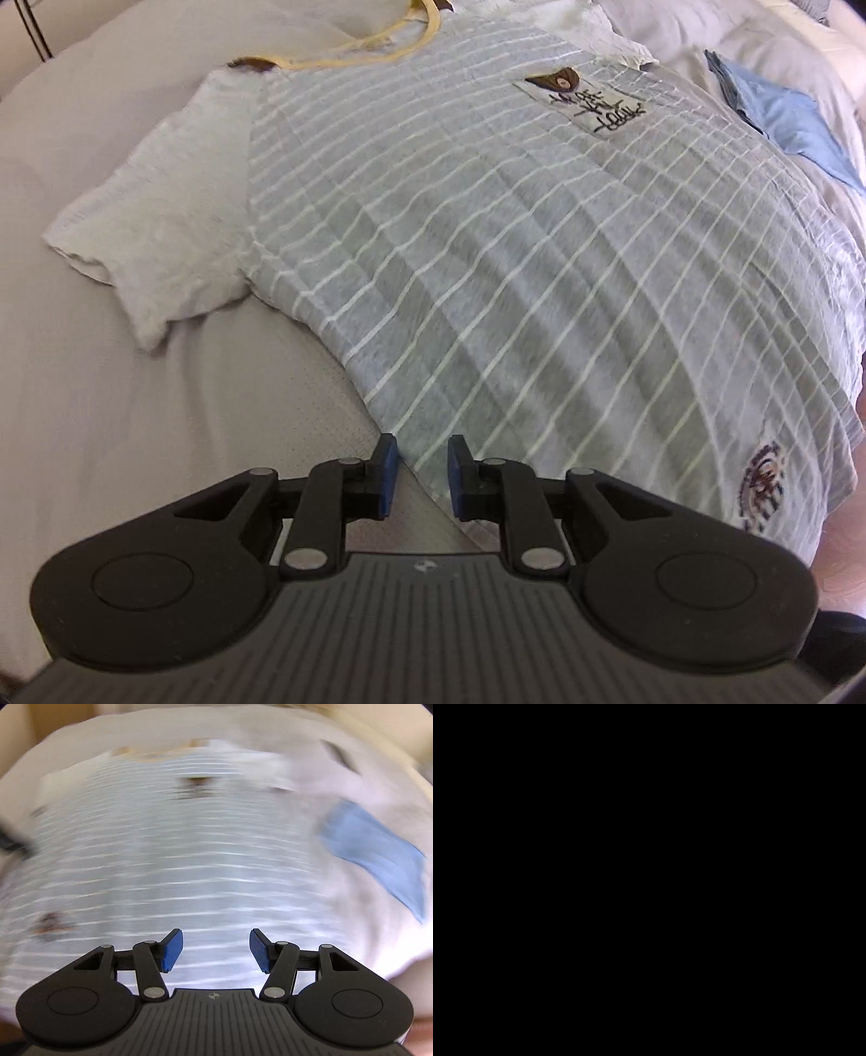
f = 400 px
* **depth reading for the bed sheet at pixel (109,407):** 18.2 centimetres
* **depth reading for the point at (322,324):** 19.6 centimetres
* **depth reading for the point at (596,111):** 29.2 centimetres
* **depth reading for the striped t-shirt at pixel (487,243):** 20.8 centimetres
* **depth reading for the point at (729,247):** 21.5 centimetres
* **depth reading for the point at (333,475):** 9.2 centimetres
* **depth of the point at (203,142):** 26.4 centimetres
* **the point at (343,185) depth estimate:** 24.3 centimetres
